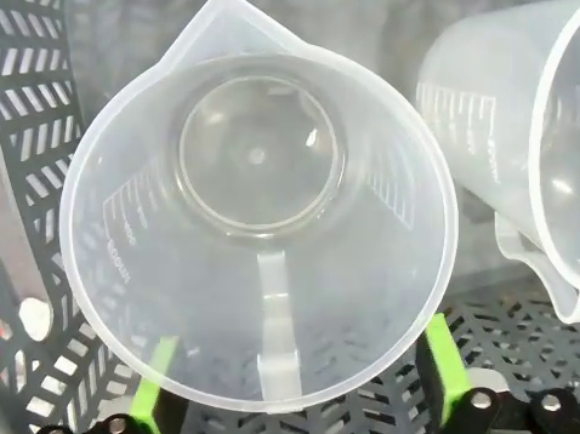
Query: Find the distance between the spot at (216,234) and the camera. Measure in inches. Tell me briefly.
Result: Looking through the camera, the spot at (216,234) is about 8.2 inches away.
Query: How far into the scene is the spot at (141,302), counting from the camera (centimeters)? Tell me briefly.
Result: Seen from the camera, the spot at (141,302) lies at a depth of 12.4 centimeters.
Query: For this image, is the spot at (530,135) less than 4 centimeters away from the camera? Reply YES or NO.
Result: NO.
